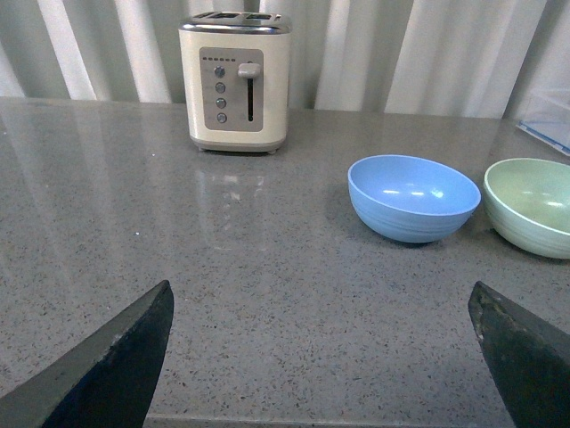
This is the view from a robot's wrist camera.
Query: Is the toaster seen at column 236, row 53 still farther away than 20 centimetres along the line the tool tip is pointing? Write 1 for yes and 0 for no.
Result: 1
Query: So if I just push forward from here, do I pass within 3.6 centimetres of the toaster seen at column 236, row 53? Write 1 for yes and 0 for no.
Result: 0
